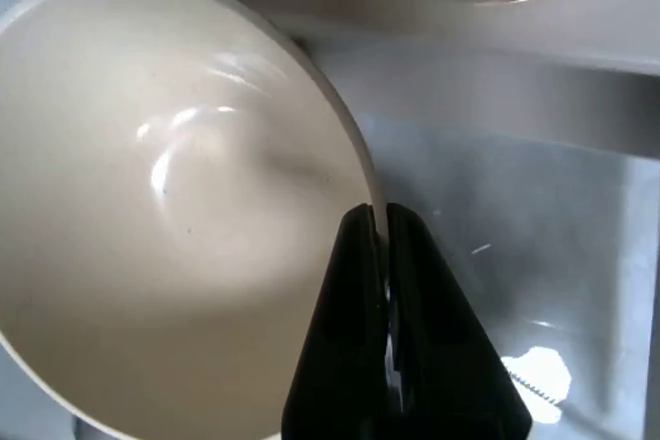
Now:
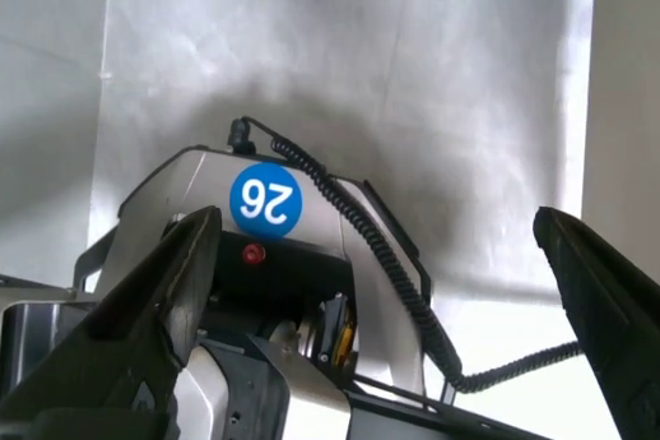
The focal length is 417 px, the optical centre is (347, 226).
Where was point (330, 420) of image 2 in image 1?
out of view
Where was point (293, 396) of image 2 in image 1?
out of view
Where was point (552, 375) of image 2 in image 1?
out of view
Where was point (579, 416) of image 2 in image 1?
out of view
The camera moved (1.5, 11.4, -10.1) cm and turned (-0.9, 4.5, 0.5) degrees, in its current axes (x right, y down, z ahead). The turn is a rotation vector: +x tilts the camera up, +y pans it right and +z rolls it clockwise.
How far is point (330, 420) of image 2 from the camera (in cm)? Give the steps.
In image 1: out of view, so can't triangulate
Depth ≈ 30.5 cm
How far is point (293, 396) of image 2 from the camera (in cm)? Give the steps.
In image 1: out of view, so can't triangulate
Depth ≈ 30.9 cm
